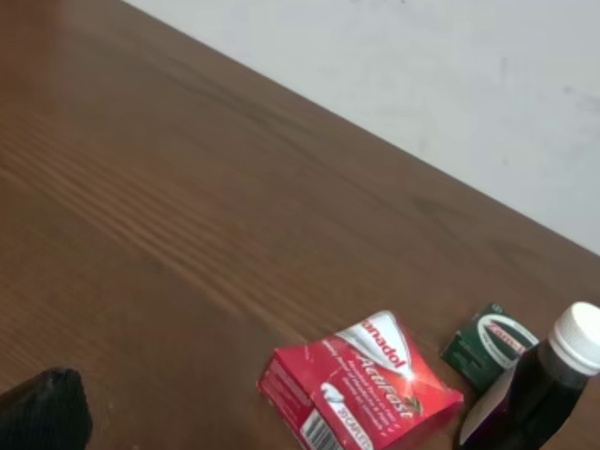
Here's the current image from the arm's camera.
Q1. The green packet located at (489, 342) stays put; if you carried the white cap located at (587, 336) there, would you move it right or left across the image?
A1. left

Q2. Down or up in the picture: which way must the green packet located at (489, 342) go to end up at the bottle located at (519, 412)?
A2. down

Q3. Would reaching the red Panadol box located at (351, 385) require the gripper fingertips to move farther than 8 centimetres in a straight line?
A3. yes

